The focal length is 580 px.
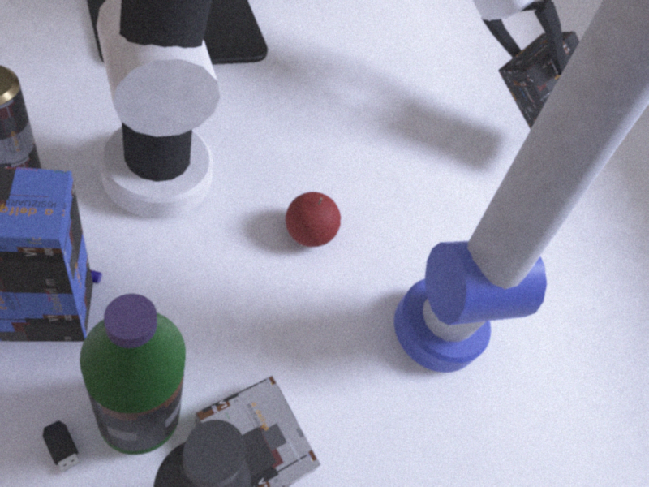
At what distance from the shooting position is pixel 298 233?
60.8 cm

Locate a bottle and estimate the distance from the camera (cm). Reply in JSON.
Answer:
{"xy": [134, 375], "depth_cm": 36.3}

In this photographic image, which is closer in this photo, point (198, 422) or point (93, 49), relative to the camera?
point (198, 422)

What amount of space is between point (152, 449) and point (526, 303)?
345 mm

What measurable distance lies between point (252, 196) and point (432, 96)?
33.4 centimetres

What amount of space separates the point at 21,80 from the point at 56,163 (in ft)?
0.430

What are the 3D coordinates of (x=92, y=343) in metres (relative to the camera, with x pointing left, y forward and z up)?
(0.149, 0.371, -0.064)

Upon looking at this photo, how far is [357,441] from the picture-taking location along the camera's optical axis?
1.764ft

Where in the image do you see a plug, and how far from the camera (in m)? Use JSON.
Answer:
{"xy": [61, 446], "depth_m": 0.468}

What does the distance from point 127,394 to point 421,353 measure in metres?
0.305

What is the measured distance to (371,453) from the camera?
0.535m

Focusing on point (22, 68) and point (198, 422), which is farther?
point (22, 68)

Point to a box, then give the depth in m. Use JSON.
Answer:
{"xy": [266, 434], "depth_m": 0.493}

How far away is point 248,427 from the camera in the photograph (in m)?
0.493

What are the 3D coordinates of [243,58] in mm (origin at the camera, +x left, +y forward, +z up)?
(108, 769, 247)

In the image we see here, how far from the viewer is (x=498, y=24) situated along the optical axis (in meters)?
0.729

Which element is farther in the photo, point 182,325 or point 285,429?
point 182,325

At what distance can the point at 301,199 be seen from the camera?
0.611 metres

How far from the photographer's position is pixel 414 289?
603mm

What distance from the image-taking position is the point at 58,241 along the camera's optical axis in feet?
1.272
